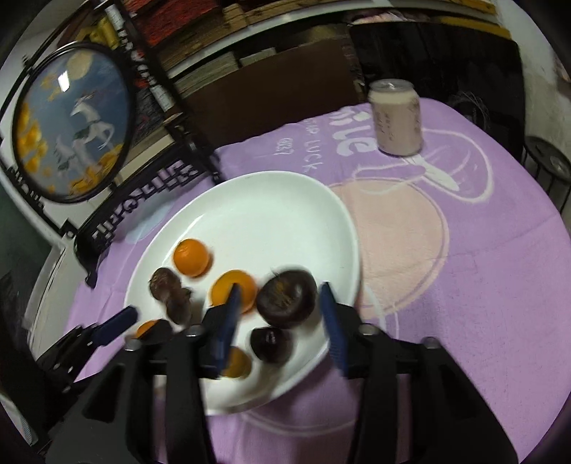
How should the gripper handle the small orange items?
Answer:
They should be grasped gently to avoid crushing them or causing them to roll away.
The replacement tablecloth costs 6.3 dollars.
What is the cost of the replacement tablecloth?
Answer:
The replacement tablecloth costs 6.3 dollars.
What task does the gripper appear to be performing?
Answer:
The gripper appears to be picking up or placing a small, rounded item.
Is it the surface at 200,207 or the blurred dark fruit at 286,297 that's farther from the camera?
Answer:
surface at 200,207
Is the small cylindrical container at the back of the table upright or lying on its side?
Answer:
It is upright.
